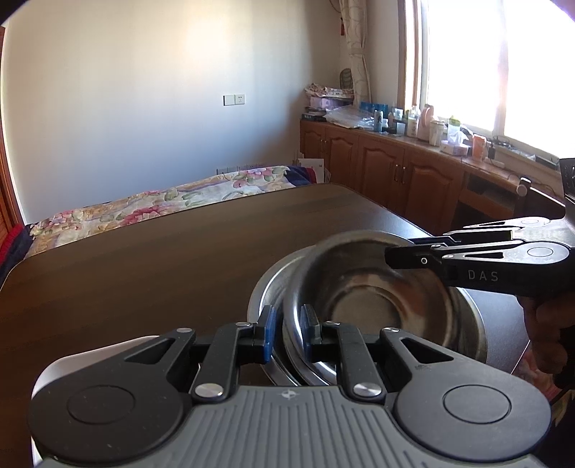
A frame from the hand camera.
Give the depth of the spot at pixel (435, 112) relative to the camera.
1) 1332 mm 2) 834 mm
1)
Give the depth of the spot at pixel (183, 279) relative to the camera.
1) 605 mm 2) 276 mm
2)
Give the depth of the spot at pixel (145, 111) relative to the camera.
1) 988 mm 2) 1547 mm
2)
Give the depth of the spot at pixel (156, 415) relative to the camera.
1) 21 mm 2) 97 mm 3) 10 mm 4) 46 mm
4)
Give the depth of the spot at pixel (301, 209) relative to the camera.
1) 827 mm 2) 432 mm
2)
